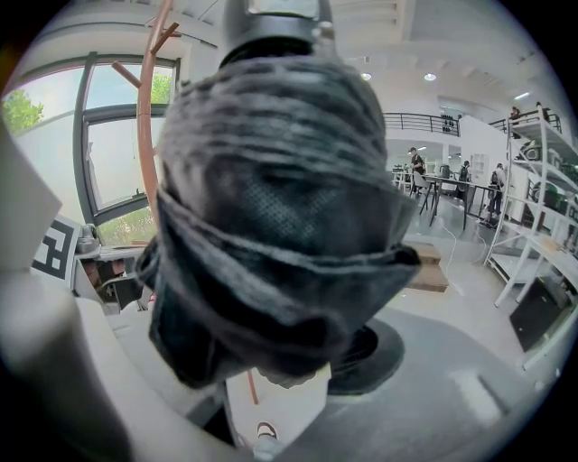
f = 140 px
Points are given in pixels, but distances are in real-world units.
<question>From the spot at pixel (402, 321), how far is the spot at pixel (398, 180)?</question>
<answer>The spot at pixel (402, 321) and the spot at pixel (398, 180) sit about 501.3 centimeters from each other.</answer>
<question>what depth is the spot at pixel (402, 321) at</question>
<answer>The spot at pixel (402, 321) has a depth from the camera of 72.6 centimeters.</answer>
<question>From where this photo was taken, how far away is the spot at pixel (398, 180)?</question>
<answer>The distance between the lens and the spot at pixel (398, 180) is 387.5 centimeters.</answer>
